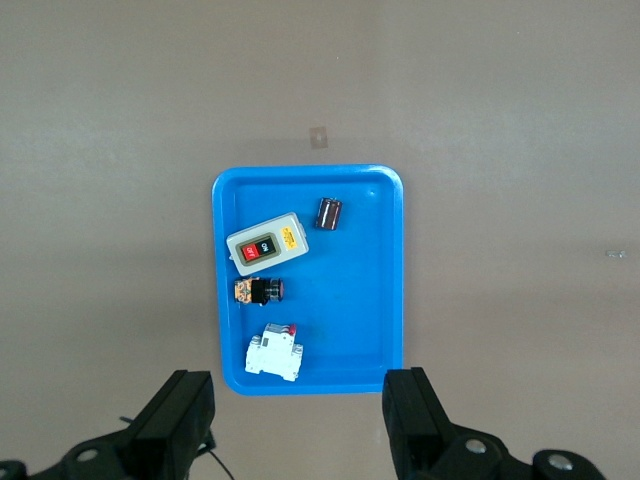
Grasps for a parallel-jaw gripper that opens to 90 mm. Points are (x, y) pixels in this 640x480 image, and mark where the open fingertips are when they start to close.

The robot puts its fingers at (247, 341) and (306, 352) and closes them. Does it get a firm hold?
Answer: Yes

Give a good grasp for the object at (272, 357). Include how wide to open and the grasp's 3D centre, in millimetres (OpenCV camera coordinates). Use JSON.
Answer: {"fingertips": [[247, 341], [306, 351]], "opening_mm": 90, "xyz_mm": [-69, 153, 581]}

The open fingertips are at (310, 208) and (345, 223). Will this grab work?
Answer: Yes

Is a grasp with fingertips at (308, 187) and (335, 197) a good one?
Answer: No

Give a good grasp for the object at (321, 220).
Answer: [[311, 209], [345, 217]]

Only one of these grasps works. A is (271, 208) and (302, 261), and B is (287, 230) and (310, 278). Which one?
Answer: A

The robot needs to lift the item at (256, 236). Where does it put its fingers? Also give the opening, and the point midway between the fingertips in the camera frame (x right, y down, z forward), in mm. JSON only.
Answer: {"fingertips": [[259, 215], [279, 267]], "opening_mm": 79, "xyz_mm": [-75, -4, 544]}

